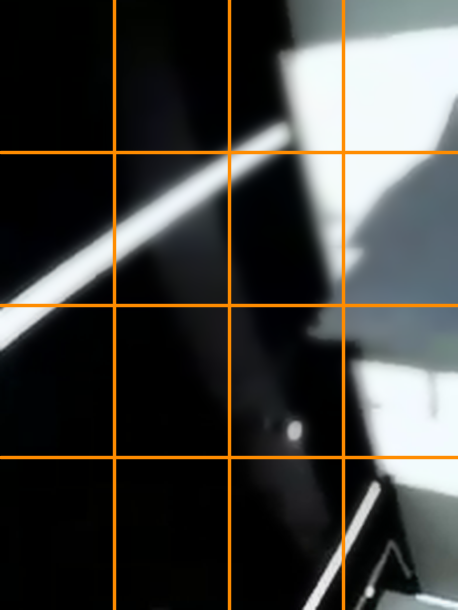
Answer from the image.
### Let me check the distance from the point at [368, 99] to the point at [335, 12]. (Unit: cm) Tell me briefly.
Best guess: 54 centimeters.

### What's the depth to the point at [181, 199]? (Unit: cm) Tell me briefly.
Roughly 212 centimeters.

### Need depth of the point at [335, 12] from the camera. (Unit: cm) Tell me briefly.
It's roughly 234 centimeters from the lens.

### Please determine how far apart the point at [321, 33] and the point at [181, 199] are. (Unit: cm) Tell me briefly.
My estimate is 133 centimeters.

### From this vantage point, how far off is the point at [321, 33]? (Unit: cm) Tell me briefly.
It's roughly 247 centimeters from the lens.

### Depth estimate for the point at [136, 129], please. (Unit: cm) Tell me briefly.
Around 234 centimeters.

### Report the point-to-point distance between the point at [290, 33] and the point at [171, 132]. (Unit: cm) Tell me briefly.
Straight line: 94 centimeters.

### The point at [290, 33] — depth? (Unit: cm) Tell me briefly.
258 centimeters.

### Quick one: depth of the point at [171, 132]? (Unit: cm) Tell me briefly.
It's about 251 centimeters away.

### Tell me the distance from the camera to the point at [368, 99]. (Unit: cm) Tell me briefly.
253 centimeters.

